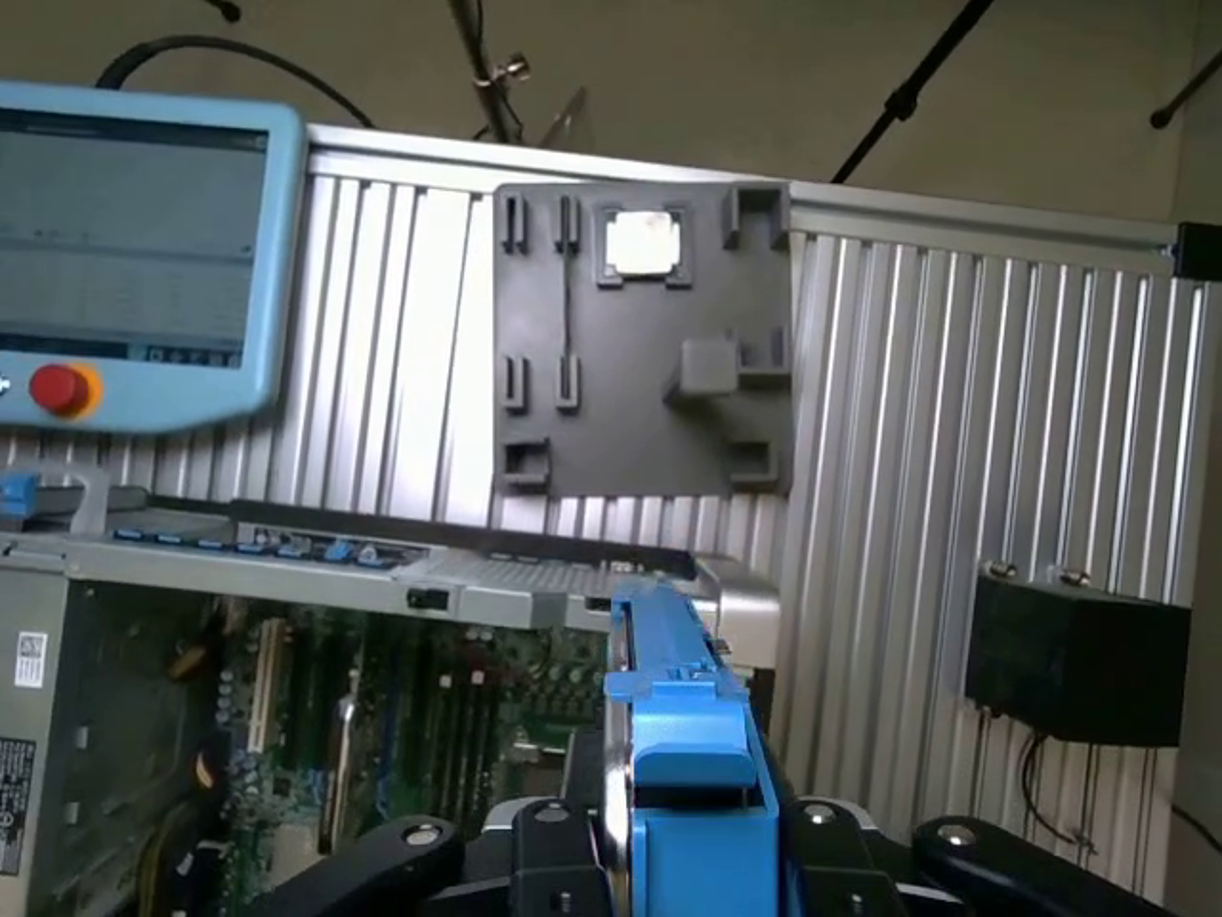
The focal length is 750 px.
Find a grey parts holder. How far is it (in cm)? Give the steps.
Position in the image: (642, 295)
Endpoints: (643, 184), (643, 493)
Apparent size = 493 − 184 = 309 px
True size ≈ 21.5 cm
Depth = focal length × true size ÷ apparent size = 750 × 21.5 ÷ 309 = 52.2 cm
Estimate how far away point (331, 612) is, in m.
0.504
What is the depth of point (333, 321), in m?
0.524
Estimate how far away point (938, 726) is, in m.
0.525
